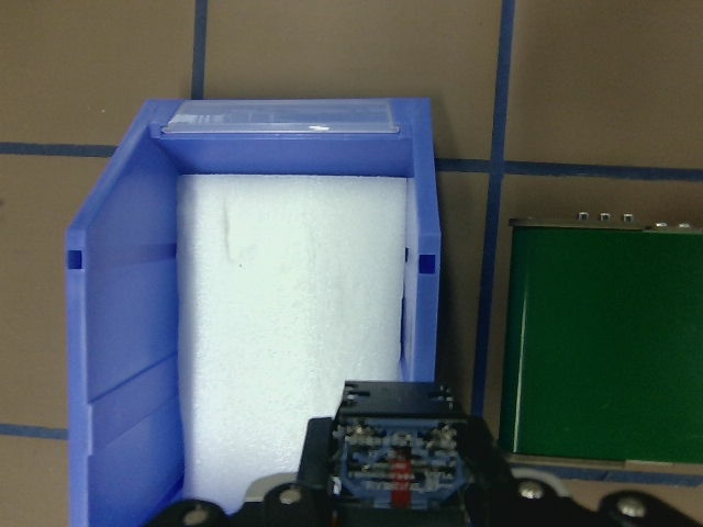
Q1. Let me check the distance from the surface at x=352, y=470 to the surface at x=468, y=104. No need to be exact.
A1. 32 centimeters

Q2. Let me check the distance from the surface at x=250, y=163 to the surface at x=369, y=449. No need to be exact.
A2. 27 centimeters

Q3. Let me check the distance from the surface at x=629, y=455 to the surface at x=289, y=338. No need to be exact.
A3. 24 centimeters

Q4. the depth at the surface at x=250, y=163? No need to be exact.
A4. 37 centimeters

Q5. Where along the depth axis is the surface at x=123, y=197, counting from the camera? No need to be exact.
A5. 31 centimeters

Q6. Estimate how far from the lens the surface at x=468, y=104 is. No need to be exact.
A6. 39 centimeters

